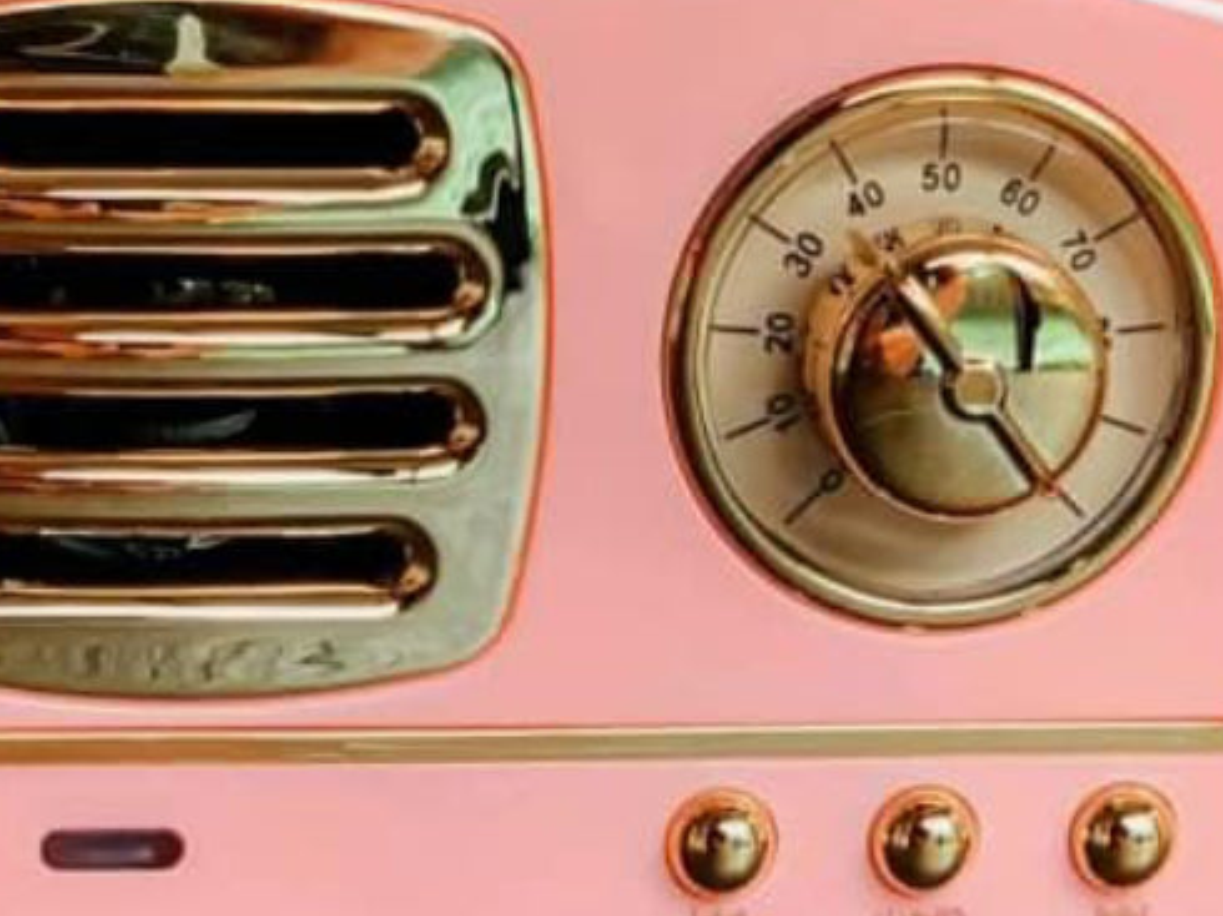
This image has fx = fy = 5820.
> Can you estimate how long the dial needle is? In metres, please.
0.017
> Can you estimate how wide the radio tuning dial seen at 947,345 actually is? In metres, please.
0.031
> Depth reading at the gold trim band? In metres, please.
0.330
